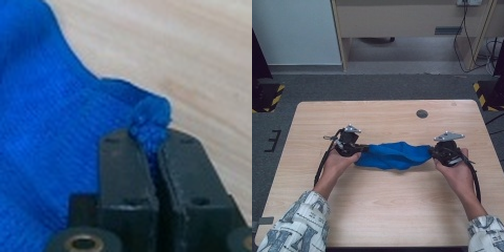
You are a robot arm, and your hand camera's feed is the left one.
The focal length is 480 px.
Point <65, 18> is farther from the camera than point <169, 250> by 126 mm.
Point <18, 51> is at a depth of 186 mm.
Point <12, 241> lies at roughly 115 mm from the camera.
The segment joining point <175, 98> and point <241, 118> has a length of 27 mm.
The depth of point <175, 98> is 191 mm.
Measured point to point, point <12, 241> and point <29, 100> are 72 mm apart.
Point <18, 51> lies at a distance from point <65, 18> of about 33 mm.
